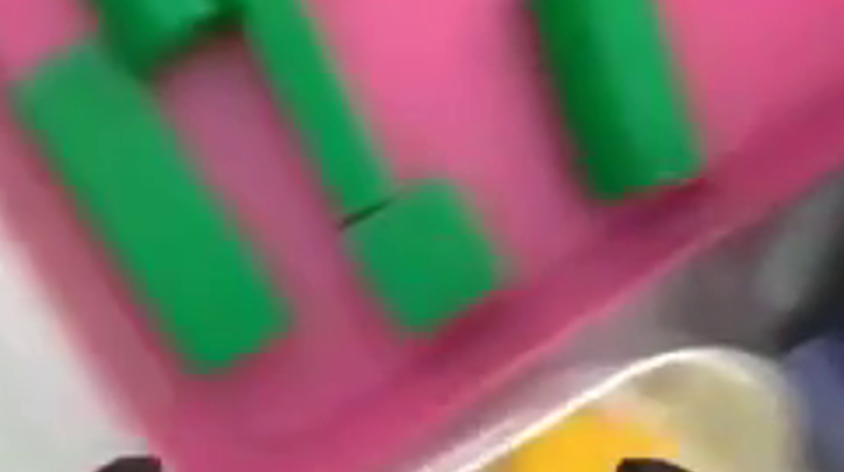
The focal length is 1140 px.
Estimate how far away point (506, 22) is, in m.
0.295
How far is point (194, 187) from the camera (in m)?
0.284
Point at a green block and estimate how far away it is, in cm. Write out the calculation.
Location: (190, 263)
Endpoints: (53, 61), (249, 354)
Size in the image = √((249 - 53)² + (354 - 61)²) = 353 px
Physical size ≈ 8.8 cm
Depth = focal length × physical size / size in the image = 1140 × 8.8 / 353 = 28.4 cm
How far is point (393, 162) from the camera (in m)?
0.297
